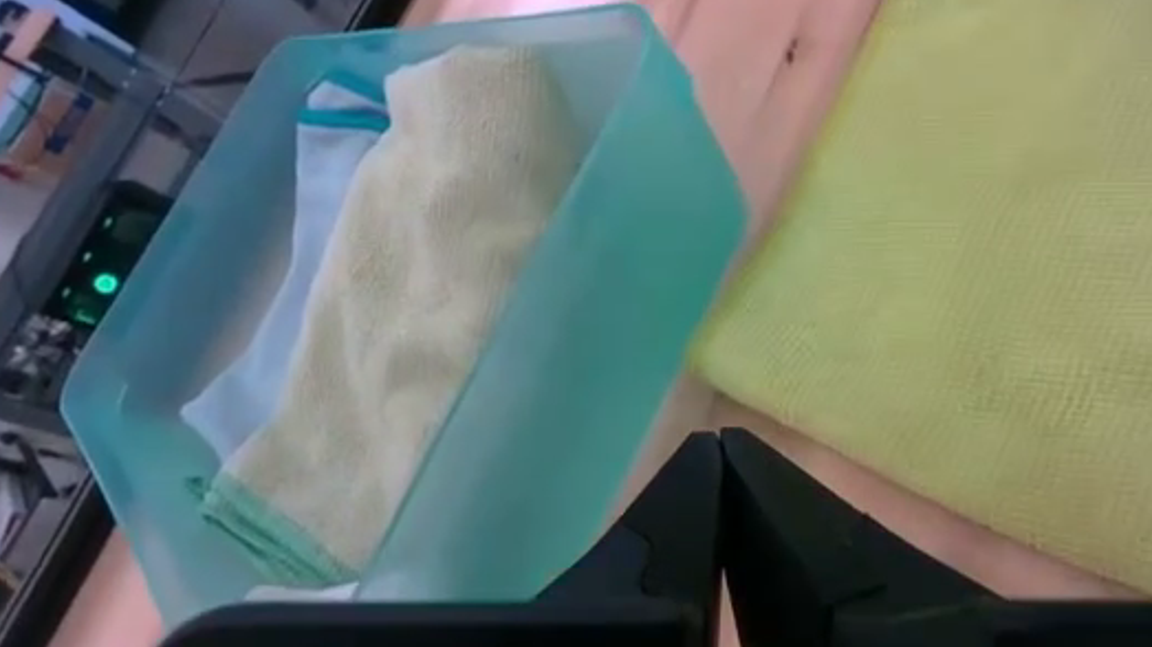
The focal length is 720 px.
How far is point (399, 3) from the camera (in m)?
0.431
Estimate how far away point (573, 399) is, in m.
0.172
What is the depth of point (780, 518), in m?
0.074
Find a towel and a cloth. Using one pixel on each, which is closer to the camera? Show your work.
Towel: pixel (227, 414), depth ≈ 29.7 cm
Cloth: pixel (1029, 315), depth ≈ 15.4 cm
Compare the depths: 15.4 < 29.7
Closer to the camera: cloth
